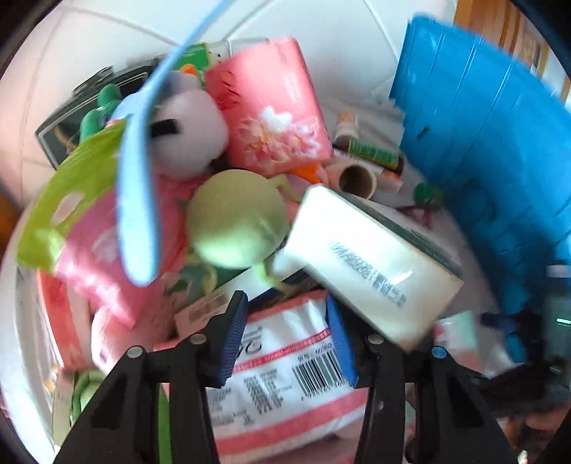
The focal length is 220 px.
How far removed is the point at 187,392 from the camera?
0.050 m

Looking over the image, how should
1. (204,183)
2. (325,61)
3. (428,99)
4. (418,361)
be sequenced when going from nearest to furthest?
(418,361) → (204,183) → (428,99) → (325,61)

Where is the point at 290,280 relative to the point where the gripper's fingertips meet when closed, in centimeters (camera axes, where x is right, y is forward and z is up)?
(0.4, 2.1, 0.8)

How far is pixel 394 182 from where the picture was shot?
29.1cm

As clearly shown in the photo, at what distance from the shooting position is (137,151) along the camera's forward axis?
91 millimetres

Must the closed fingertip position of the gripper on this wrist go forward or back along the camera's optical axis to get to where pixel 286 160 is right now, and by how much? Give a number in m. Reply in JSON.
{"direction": "forward", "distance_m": 0.033}

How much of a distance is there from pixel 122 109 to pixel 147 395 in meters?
0.262

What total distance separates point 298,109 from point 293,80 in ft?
0.082

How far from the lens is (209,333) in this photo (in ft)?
0.260

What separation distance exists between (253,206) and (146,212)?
2.51 inches

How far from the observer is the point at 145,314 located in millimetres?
125

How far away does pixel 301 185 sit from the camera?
0.596ft

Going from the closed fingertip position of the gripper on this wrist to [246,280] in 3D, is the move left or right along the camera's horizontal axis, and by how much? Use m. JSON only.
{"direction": "left", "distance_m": 0.027}

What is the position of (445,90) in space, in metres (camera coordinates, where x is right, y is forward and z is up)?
(0.233, 0.196, 0.217)

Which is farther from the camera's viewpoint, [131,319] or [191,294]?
[191,294]

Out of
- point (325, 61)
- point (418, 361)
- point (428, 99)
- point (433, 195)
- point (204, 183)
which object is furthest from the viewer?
point (325, 61)

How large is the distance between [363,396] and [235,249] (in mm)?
119

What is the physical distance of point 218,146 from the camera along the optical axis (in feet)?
0.469

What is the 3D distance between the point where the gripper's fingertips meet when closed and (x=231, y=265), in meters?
0.040

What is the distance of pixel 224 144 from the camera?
0.149 metres

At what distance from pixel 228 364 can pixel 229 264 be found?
73mm

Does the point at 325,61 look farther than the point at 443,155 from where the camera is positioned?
Yes

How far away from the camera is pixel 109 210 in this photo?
0.105 meters

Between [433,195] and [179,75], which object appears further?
[433,195]

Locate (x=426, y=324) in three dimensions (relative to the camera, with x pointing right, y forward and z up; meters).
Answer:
(0.051, 0.064, -0.030)

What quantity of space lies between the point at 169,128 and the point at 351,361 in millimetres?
154

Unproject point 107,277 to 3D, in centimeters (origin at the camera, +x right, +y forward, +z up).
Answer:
(-10.2, 9.6, -2.1)
